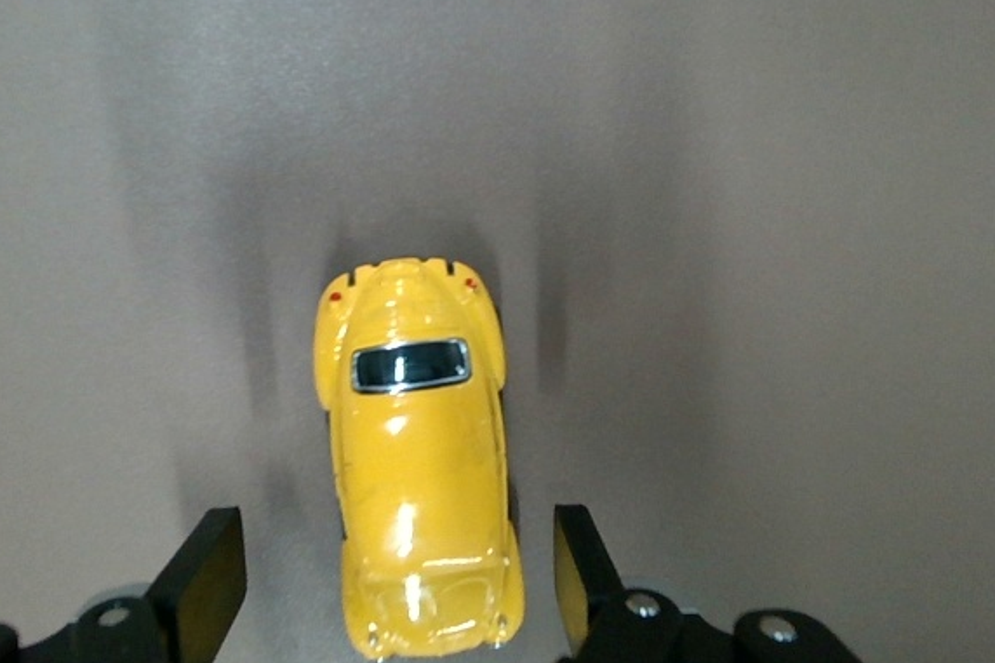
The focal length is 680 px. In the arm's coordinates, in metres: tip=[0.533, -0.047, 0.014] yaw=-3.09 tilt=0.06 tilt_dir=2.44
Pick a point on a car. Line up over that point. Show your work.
Car: at (414, 479)
Spot straight below the gripper: (399, 526)
Error right in the image ≈ 0.003 m
Error up in the image ≈ 0.018 m
Image right, in the arm's axes = (cos(yaw), sin(yaw)) = (cos(-3.09), sin(-3.09)) = (-0.999, -0.052)
Image up, in the arm's axes = (-sin(yaw), cos(yaw)) = (0.052, -0.999)
Move = error right × image right + error up × image up = 0.003 × (-0.999, -0.052) + 0.018 × (0.052, -0.999) = (-0.002, -0.018) m
Target = tip + move = (0.533, -0.047) + (-0.002, -0.018) = (0.531, -0.065) m
Length of the move = √((-0.002)² + (-0.018)²) = 0.018 m
Lined up before moving (within 0.02 m)? 0.018 < 0.02, so yes
